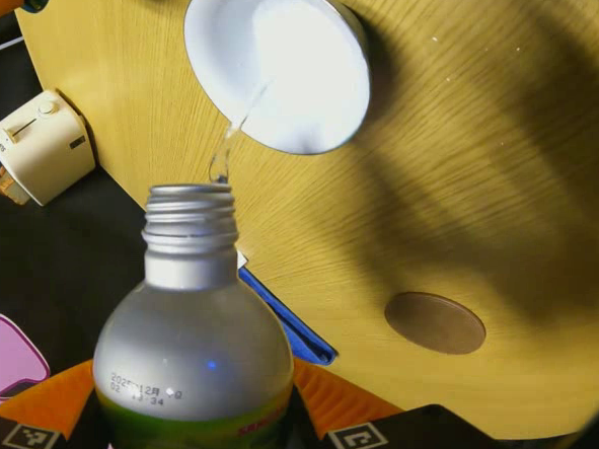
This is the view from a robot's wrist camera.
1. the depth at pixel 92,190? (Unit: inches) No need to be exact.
19 inches
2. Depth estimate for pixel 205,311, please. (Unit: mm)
77 millimetres
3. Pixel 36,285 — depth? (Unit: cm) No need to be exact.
38 centimetres
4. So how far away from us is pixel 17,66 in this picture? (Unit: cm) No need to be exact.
40 centimetres
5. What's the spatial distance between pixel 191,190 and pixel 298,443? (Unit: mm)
87 millimetres
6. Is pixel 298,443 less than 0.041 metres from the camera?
Nope
